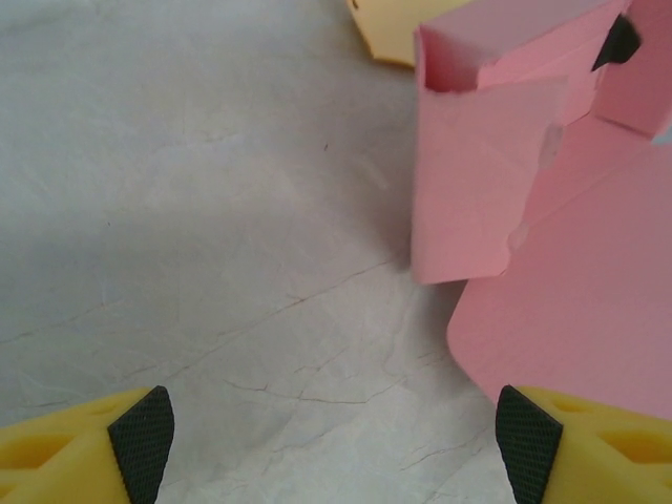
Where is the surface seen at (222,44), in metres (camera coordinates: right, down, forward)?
(-0.053, -0.102, 0.199)

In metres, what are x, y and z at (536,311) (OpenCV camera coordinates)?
(0.095, 0.027, 0.189)

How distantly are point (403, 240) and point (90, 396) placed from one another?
5.95 inches

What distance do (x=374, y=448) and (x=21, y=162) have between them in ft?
0.56

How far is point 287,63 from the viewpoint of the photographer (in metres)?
0.21

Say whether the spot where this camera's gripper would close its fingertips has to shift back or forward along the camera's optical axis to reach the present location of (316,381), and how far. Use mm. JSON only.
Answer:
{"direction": "forward", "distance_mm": 75}

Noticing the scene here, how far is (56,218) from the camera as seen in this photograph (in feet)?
0.47

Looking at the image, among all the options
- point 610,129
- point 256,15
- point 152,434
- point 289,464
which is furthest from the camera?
point 610,129

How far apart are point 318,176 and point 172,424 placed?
5.30 inches

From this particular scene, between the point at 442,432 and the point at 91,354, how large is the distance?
149 mm

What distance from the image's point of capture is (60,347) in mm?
131

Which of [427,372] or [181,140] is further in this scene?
[427,372]

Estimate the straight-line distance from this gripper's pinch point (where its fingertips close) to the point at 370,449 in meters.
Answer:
0.09

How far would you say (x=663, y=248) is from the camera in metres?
0.20

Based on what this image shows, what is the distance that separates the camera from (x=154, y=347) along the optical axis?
14.4cm

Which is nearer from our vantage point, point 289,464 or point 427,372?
point 289,464

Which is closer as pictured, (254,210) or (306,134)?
(254,210)

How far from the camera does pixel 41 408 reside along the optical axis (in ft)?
0.41

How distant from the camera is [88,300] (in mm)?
139

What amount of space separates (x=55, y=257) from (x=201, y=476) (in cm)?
8.9

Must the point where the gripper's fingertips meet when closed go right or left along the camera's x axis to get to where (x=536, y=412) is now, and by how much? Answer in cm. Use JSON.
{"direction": "right", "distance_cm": 3.8}

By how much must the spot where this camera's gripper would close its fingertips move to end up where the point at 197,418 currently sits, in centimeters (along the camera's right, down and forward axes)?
(-4.7, 2.3, 5.1)

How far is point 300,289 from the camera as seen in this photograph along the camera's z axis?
0.18m

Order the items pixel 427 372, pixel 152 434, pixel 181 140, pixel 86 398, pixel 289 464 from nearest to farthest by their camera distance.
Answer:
pixel 152 434 < pixel 86 398 < pixel 289 464 < pixel 181 140 < pixel 427 372

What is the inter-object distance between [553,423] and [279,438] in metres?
0.11

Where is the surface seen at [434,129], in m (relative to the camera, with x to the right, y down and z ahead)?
(0.034, -0.041, 0.136)

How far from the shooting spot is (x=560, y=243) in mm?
206
